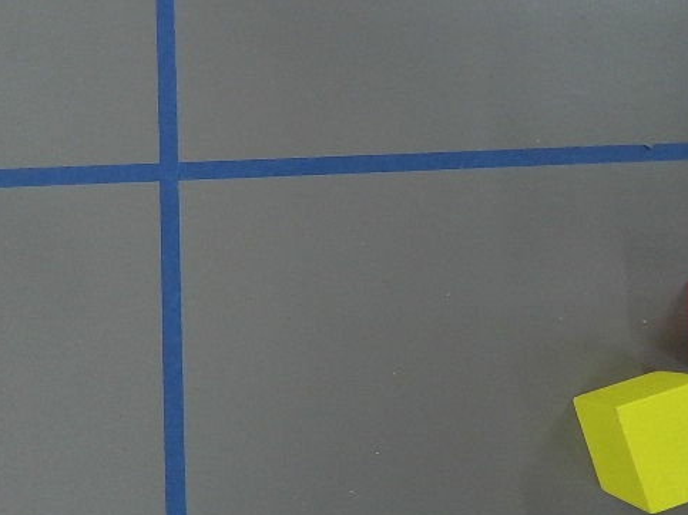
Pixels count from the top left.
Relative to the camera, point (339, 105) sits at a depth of 36 centimetres.
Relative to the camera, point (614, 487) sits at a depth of 34 centimetres.
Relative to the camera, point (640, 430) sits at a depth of 31 centimetres.
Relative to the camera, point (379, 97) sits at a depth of 37 centimetres.
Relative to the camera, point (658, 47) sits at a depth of 38 centimetres.
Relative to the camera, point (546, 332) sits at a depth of 36 centimetres.
